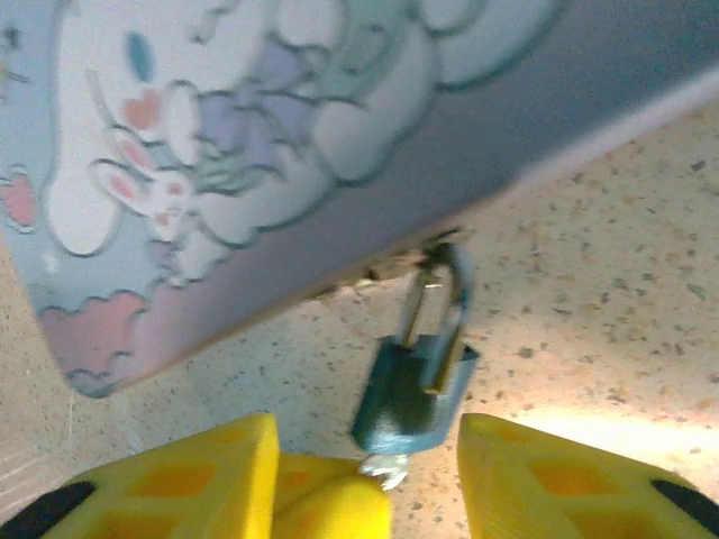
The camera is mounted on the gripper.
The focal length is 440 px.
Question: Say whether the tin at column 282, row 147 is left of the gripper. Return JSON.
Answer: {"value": true}

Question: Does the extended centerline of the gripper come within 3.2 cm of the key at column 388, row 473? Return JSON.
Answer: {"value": true}

